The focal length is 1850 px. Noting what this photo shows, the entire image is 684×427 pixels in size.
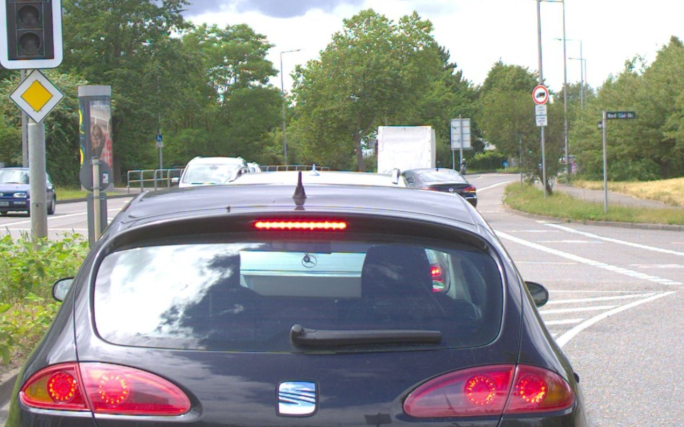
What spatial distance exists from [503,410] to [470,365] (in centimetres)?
19

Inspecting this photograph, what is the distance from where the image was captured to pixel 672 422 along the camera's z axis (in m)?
11.2

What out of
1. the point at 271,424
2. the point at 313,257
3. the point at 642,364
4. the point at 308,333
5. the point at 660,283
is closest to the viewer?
the point at 271,424

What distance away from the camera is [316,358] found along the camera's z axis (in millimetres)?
4860

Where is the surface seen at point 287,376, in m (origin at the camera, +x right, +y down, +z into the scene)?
(-0.14, 0.42, 4.76)

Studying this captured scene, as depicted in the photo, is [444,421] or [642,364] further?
[642,364]

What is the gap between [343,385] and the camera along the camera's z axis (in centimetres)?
488

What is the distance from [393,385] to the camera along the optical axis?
4989 millimetres

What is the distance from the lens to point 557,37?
6634 cm

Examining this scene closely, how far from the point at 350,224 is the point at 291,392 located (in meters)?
0.69

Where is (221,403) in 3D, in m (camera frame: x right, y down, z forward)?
(-0.32, 0.50, 4.86)

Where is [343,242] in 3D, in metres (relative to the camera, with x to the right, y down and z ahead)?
(0.00, 0.08, 5.14)

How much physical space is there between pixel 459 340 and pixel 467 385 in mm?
466

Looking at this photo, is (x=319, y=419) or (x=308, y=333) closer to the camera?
(x=319, y=419)

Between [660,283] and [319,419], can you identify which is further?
[660,283]

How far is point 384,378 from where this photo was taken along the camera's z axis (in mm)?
4847

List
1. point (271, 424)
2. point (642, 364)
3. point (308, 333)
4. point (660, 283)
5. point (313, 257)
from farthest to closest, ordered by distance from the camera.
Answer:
1. point (660, 283)
2. point (642, 364)
3. point (308, 333)
4. point (313, 257)
5. point (271, 424)

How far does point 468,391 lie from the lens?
16.0 ft

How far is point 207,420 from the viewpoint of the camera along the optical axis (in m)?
4.77

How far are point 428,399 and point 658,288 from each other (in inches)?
734

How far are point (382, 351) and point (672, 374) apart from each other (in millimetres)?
9124

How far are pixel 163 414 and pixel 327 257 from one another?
629 millimetres

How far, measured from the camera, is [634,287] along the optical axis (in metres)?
23.2
